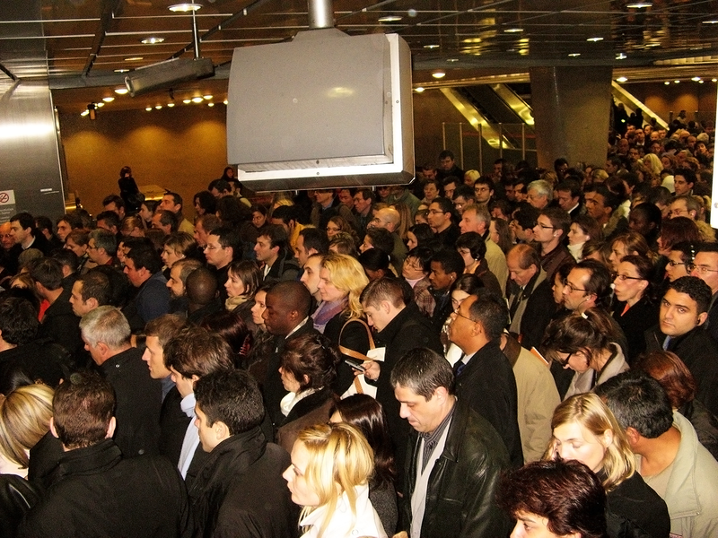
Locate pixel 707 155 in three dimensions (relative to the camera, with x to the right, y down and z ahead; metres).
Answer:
(7.13, -2.32, 15.69)

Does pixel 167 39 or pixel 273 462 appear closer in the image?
pixel 273 462

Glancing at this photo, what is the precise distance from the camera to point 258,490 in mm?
2723

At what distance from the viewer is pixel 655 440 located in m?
2.87

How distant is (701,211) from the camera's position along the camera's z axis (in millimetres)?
6926

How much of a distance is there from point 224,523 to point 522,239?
5509mm

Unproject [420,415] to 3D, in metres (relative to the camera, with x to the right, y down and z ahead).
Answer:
(0.24, 0.58, 3.02)

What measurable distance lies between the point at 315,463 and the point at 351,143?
3.53 feet

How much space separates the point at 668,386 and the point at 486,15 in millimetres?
4146

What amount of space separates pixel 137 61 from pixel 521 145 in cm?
1351

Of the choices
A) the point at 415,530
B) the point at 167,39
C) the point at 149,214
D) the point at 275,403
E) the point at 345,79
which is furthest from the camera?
the point at 149,214

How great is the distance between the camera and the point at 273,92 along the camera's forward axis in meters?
2.68

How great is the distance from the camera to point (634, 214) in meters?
6.73

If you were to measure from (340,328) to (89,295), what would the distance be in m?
1.93

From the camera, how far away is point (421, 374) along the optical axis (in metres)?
3.00

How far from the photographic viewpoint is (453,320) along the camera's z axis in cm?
385

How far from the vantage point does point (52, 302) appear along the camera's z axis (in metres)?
5.88

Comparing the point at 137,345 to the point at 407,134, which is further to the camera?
the point at 137,345

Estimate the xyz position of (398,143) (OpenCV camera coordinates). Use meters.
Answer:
(0.14, -0.44, 2.67)

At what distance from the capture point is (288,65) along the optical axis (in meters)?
2.67

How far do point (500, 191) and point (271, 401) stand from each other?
26.1ft

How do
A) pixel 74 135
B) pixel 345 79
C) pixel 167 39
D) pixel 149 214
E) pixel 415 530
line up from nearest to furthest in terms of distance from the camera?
1. pixel 345 79
2. pixel 415 530
3. pixel 167 39
4. pixel 149 214
5. pixel 74 135

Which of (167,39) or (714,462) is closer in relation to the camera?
(714,462)
